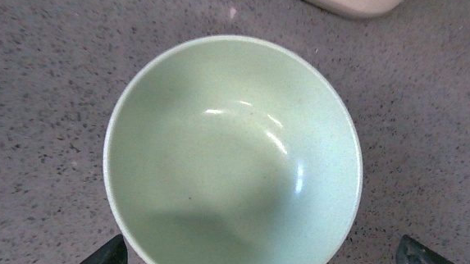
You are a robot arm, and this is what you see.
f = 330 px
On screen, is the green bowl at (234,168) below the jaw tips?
no
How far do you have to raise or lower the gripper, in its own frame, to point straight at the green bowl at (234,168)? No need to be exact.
1 inch down
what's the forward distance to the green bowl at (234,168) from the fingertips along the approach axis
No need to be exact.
approximately 4 inches
